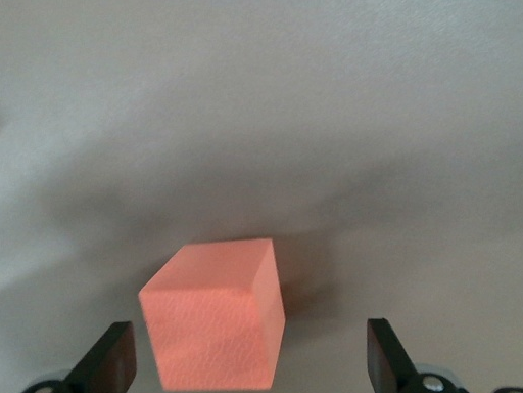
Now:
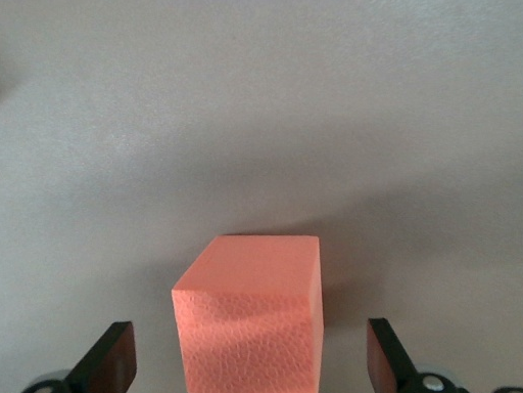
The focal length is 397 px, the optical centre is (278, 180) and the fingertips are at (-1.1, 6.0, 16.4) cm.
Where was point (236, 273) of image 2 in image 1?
[195, 275]
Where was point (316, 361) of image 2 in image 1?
[271, 346]
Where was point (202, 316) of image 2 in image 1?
[166, 313]
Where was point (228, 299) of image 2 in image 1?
[186, 296]
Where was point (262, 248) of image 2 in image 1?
[221, 252]
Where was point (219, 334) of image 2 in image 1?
[181, 327]
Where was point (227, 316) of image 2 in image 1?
[187, 311]
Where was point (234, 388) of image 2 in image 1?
[200, 374]
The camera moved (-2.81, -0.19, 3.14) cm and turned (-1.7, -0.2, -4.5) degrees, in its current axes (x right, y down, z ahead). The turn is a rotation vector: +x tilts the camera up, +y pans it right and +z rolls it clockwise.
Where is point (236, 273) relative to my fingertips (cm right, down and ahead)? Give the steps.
Match in image 1: (195, 275)
Lens distortion: small
Corrected for the turn = (195, 275) rotated by (1.7, 0.2, 4.5) degrees = (190, 256)
Disparity in x = 190 - 236 = -46 px
Pixels from centre = 190 - 278 = -88 px
Depth = (focal length * move right - pixels from centre * move ahead) / disparity = (397 * (-2.81) - (-88) * 3.14) / (-46) = (-1115.57 - (-276.32)) / (-46) = -839.25 / (-46) = 18.2 cm
Right of the camera = (x - centre x) * depth / focal length = (236 - 278) * 18.2 / 397 = -1.9 cm
Down from the camera = (y - centre y) * depth / focal length = (273 - 180) * 18.2 / 397 = 4.3 cm
From the fingertips = (right, down, depth) - fingertips = (-1.9, 4.3, 18.2) - (-1.1, 6.0, 16.4) = (-0.8, -1.7, 1.8) cm
Between the fingers? no
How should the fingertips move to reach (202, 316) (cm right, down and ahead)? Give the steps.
Match in image 1: (166, 313)
Lens distortion: small
Corrected for the turn = (166, 313) rotated by (1.7, 0.2, 4.5) degrees = (159, 291)
Disparity in x = 159 - 202 = -43 px
Pixels from centre = 159 - 278 = -119 px
Depth = (focal length * move right - pixels from centre * move ahead) / disparity = (397 * (-2.81) - (-119) * 3.14) / (-43) = (-1115.57 - (-373.66)) / (-43) = -741.91 / (-43) = 17.3 cm
Right of the camera = (x - centre x) * depth / focal length = (202 - 278) * 17.3 / 397 = -3.3 cm
Down from the camera = (y - centre y) * depth / focal length = (316 - 180) * 17.3 / 397 = 5.9 cm
From the fingertips = (right, down, depth) - fingertips = (-3.3, 5.9, 17.3) - (-1.1, 6.0, 16.4) = (-2.2, -0.1, 0.9) cm
Between the fingers? maybe
